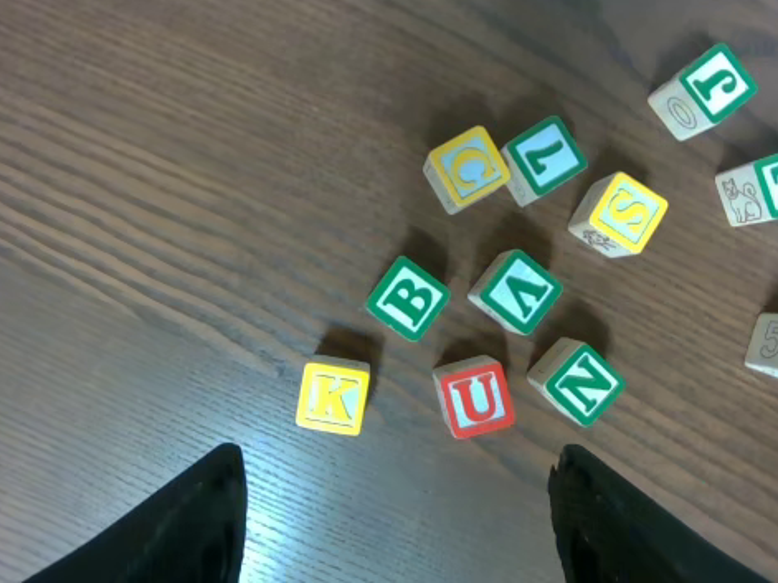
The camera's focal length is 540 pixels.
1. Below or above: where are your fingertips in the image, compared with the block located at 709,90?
Below
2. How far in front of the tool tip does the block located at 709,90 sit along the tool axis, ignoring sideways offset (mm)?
Approximately 201 millimetres
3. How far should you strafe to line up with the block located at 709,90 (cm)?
Right by 15.1 centimetres
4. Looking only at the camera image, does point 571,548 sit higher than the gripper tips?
No
